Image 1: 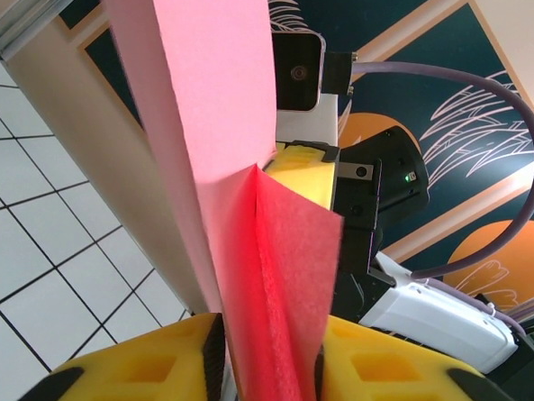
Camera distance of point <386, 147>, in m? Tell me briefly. About 0.267 meters from the camera.
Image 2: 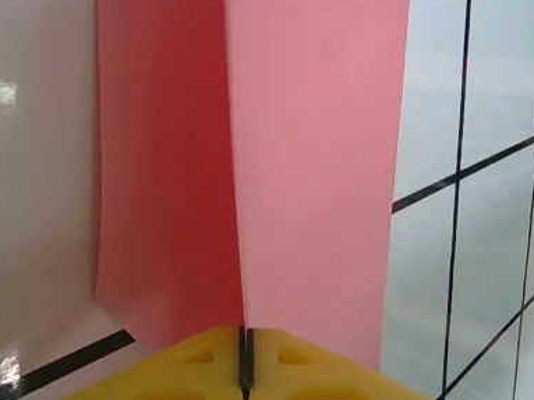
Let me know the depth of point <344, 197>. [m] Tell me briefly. Approximately 0.163 meters.
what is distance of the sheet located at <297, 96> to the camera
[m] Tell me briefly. I'd estimate 0.136 meters.
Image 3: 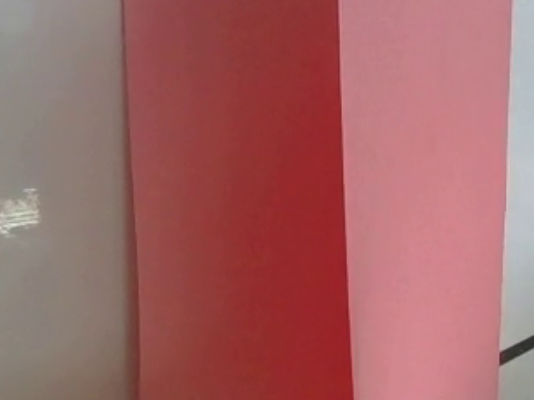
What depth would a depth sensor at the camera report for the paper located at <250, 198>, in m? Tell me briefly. 0.119 meters or so.
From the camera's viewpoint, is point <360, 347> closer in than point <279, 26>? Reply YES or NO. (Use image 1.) YES
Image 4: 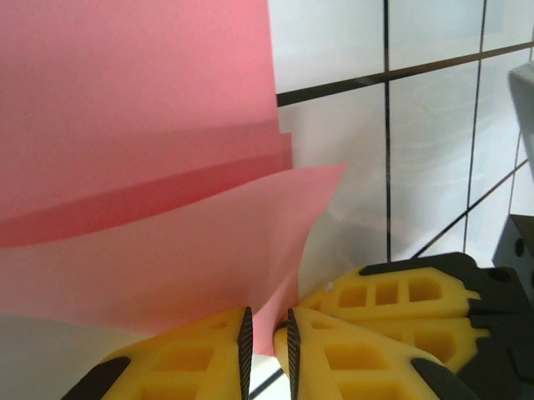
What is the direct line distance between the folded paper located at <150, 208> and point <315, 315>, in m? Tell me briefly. roughly 0.050 meters
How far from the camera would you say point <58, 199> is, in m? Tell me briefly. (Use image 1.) About 0.543 meters from the camera.
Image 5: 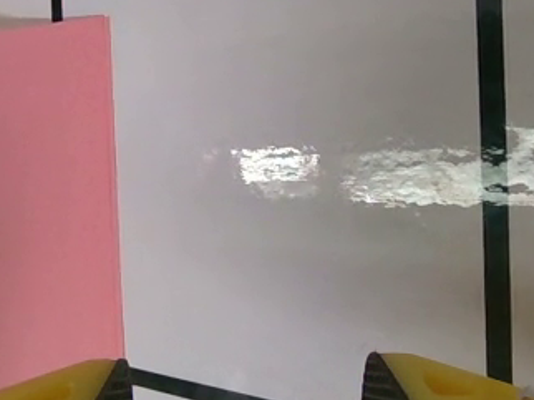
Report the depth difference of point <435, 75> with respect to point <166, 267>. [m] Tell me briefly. Something like -0.035 meters.
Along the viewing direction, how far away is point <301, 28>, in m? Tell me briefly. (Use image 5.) About 0.119 meters.
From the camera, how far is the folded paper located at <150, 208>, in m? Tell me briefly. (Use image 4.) The depth is 0.083 meters.
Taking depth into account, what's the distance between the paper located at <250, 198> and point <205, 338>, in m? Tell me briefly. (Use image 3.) Looks like 0.025 meters.
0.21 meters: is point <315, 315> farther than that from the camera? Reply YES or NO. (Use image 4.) NO
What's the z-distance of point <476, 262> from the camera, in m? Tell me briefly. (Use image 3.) Estimated at 0.165 meters.
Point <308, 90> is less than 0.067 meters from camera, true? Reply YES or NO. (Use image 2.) NO
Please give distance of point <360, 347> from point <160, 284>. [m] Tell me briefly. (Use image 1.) 0.638 meters or so.
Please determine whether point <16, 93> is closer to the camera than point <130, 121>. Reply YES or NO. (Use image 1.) YES
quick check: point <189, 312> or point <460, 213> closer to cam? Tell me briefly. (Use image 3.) point <189, 312>
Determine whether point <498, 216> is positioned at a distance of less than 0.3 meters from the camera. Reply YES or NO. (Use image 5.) YES
